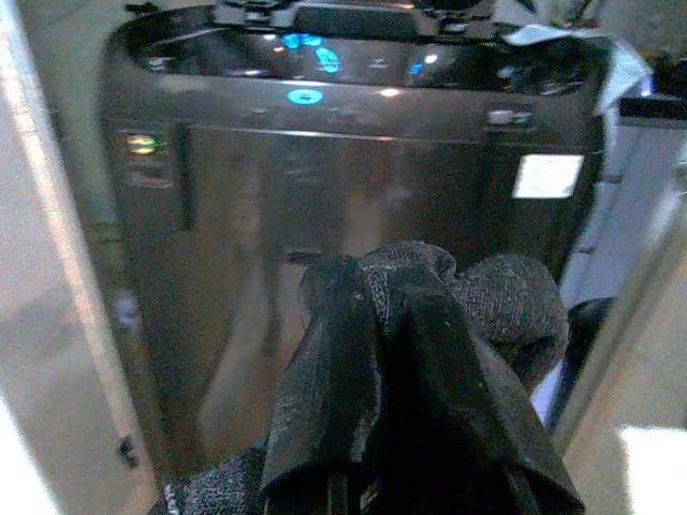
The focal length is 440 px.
Q: Tell me the distance between the camera and the dark grey knitted garment at (x=494, y=302). In cm, please.
A: 9.9 centimeters
Q: Work out how far the point at (x=46, y=86) is from the camera's viewpoint. In cm, please.
A: 40.4 centimeters
Q: What's the camera's distance to the point at (x=87, y=205)? In cm, please.
A: 47.3 centimeters
Q: I'm trying to figure out if the point at (x=649, y=259) or the point at (x=391, y=326) is closer to the camera. Which?
A: the point at (x=391, y=326)
Q: How far off is the point at (x=295, y=365) from whoever took this picture? In cm, please.
A: 6.9 centimeters
